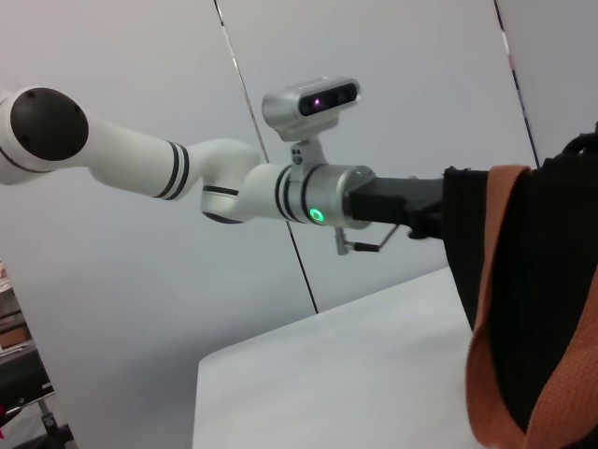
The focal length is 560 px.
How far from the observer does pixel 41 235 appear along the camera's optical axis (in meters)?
0.792

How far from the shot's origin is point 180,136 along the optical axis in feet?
2.635

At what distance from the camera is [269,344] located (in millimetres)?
771

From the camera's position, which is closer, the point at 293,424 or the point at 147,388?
the point at 293,424

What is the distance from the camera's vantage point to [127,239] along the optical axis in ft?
2.647

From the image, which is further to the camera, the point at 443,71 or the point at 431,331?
the point at 443,71

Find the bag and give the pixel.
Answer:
[551,262]

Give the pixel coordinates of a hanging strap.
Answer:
(482, 374)

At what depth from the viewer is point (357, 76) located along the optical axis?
2.707 ft

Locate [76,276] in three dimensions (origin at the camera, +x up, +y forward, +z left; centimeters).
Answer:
(-7.1, 80.3, 32.3)

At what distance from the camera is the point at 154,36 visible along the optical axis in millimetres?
787

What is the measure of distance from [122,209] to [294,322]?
298 mm

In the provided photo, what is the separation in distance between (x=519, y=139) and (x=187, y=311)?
559 millimetres

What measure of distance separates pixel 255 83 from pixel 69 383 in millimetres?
506

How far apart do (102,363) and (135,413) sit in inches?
3.53

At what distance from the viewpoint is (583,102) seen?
76.3 centimetres

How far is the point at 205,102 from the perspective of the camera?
0.803 m

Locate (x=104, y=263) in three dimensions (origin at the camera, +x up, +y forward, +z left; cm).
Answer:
(-5.3, 80.6, 28.5)

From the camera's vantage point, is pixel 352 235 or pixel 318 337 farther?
pixel 352 235
